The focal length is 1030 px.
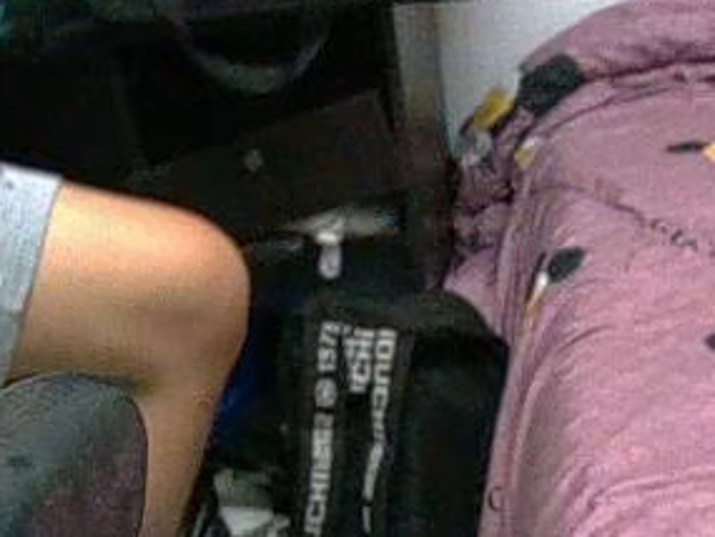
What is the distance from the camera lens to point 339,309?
3.753 feet

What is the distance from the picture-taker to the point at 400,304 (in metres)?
1.14

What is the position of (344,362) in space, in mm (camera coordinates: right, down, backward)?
(-14, 106, -1123)

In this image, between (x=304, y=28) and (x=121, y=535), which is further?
(x=304, y=28)

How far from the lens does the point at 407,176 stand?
1113 millimetres

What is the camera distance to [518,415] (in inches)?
34.38

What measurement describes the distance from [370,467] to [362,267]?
23.1cm

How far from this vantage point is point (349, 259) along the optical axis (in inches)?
46.36

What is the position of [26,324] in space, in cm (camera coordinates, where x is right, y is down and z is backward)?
(-24.3, 4.3, -75.4)

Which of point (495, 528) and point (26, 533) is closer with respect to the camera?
point (26, 533)

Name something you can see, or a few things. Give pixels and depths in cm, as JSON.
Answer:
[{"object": "black backpack", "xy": [370, 452], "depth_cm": 111.8}]

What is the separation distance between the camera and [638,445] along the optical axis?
2.275 feet

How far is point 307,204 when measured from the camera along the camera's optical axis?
3.739ft

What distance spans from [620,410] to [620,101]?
65.3cm

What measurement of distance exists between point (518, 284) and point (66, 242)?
1.724ft

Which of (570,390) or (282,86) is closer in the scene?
(570,390)

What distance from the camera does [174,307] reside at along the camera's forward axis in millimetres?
788

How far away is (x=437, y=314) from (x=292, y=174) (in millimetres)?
220
